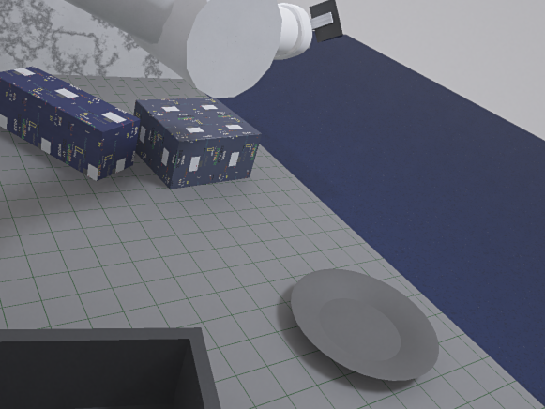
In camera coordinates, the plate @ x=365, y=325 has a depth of 56.7 cm.
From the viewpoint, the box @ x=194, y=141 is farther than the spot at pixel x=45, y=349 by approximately 32.1 cm.
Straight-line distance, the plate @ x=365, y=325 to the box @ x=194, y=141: 30.1 cm.
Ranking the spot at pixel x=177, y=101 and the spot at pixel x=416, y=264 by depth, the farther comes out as the spot at pixel x=416, y=264.
